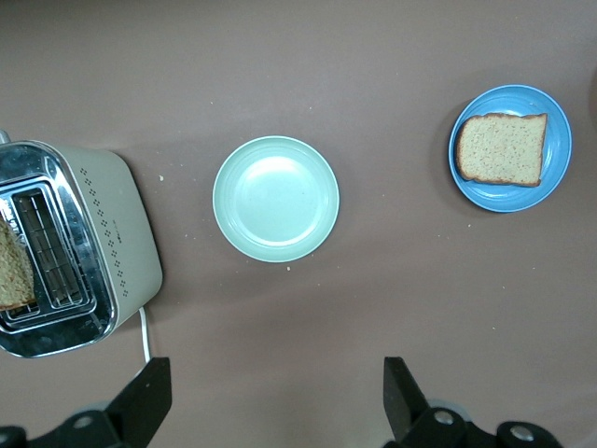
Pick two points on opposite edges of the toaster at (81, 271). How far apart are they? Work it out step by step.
Real size ~ 24.5 cm
Edge pixels: (81, 148), (81, 346)
Size in the image = 346 - 148 = 198 px
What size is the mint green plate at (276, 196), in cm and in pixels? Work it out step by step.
Real size ~ 19.8 cm
Edge pixels: (213, 199), (339, 199)
Size in the image = 339 - 213 = 126 px
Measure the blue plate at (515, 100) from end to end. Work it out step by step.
Real size ~ 19.7 cm
Edge pixels: (510, 85), (510, 211)
Size in the image = 211 - 85 = 126 px
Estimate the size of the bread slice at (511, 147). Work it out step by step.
Real size ~ 13.2 cm
Edge pixels: (457, 143), (542, 150)
Size in the image = sqrt((542 - 457)**2 + (150 - 143)**2) = 85 px
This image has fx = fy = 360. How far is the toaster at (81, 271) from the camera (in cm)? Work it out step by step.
Depth = focal length * real size / size in the image = 360 * 24.5 / 198 = 44.5 cm
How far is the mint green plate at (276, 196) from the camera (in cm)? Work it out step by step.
Depth = focal length * real size / size in the image = 360 * 19.8 / 126 = 56.6 cm
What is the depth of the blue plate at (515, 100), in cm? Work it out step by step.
Depth = focal length * real size / size in the image = 360 * 19.7 / 126 = 56.3 cm
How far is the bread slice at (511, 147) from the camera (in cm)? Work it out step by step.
Depth = focal length * real size / size in the image = 360 * 13.2 / 85 = 55.9 cm
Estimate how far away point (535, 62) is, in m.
0.57
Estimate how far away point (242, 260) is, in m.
0.60
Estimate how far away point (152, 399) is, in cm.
13.2
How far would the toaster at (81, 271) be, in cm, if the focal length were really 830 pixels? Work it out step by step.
Depth = focal length * real size / size in the image = 830 * 24.5 / 198 = 102.7 cm
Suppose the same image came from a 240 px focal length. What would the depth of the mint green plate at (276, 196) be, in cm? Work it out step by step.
Depth = focal length * real size / size in the image = 240 * 19.8 / 126 = 37.7 cm
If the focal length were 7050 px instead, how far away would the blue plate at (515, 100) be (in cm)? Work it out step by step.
Depth = focal length * real size / size in the image = 7050 * 19.7 / 126 = 1102.3 cm
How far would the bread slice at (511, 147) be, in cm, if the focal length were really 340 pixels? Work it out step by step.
Depth = focal length * real size / size in the image = 340 * 13.2 / 85 = 52.8 cm
